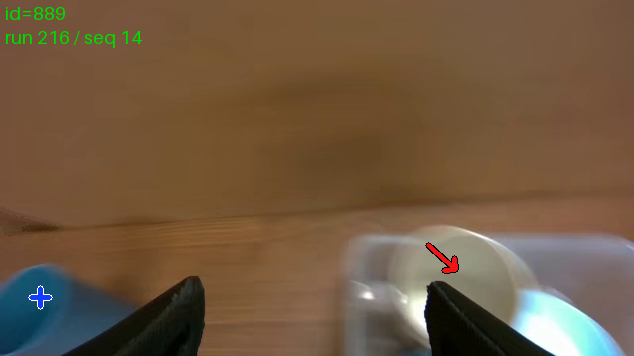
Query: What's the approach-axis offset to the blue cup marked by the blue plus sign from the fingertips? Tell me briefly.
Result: The blue cup marked by the blue plus sign is 20.5 cm ahead.
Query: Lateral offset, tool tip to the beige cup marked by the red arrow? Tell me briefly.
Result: Roughly 10.7 cm to the right.
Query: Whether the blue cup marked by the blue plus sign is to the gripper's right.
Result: No
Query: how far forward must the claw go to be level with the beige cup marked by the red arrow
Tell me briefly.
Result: I'd say 12.3 cm.
